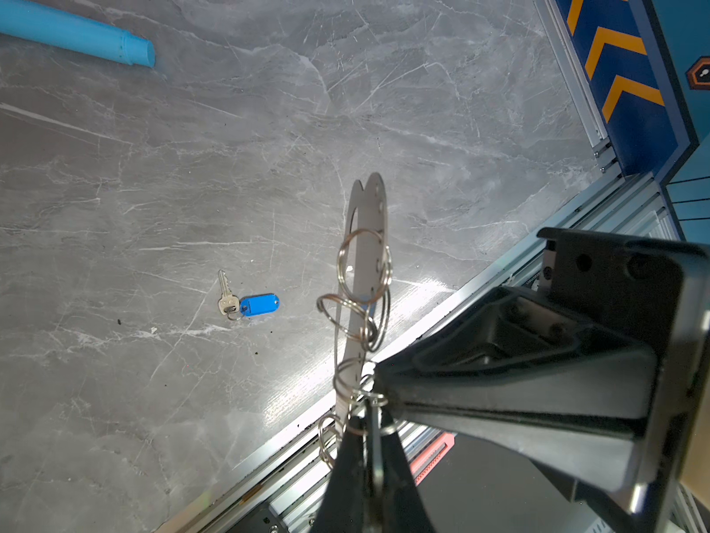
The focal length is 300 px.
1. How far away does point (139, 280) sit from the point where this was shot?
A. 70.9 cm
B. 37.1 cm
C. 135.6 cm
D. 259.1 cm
B. 37.1 cm
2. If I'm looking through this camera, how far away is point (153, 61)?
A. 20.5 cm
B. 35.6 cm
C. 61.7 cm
B. 35.6 cm
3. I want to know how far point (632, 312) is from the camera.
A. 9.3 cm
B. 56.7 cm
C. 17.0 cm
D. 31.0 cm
A. 9.3 cm
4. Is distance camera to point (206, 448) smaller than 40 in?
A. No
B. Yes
B. Yes
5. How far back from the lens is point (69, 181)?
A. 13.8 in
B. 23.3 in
A. 13.8 in
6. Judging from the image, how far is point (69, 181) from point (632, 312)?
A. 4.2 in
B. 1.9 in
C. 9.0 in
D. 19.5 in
D. 19.5 in
